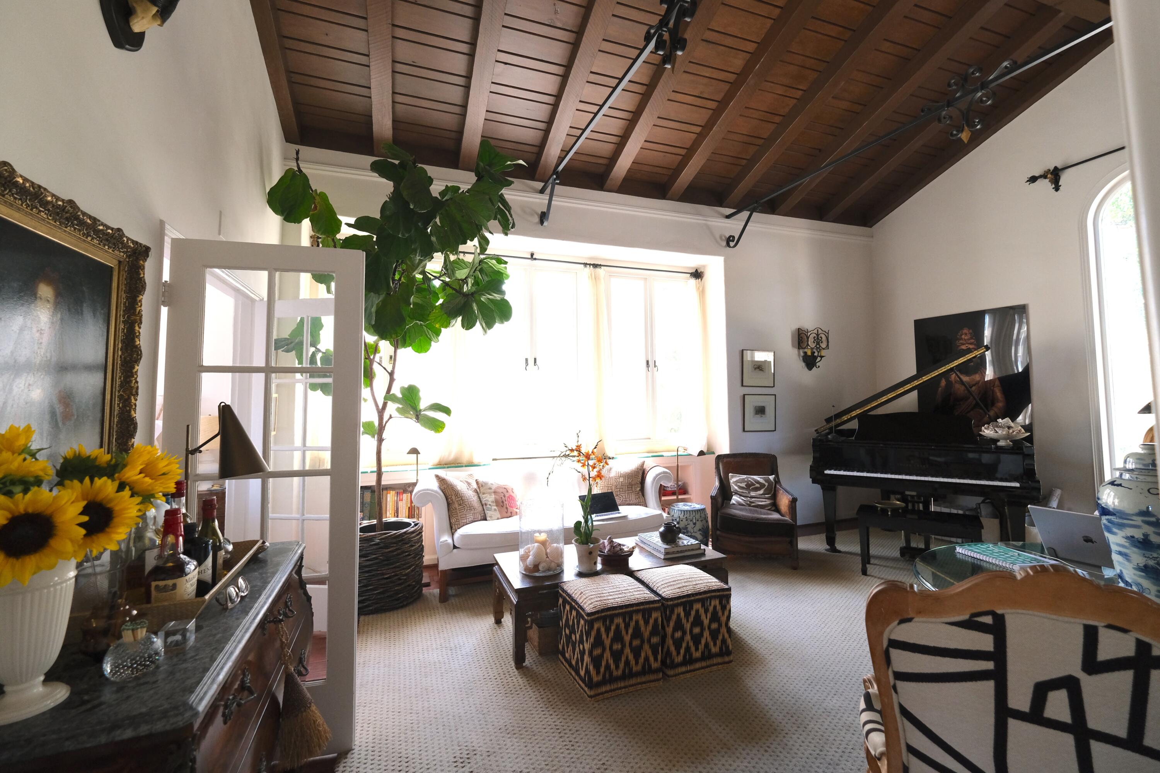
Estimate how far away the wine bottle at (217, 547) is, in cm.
133.7
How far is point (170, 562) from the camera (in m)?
1.171
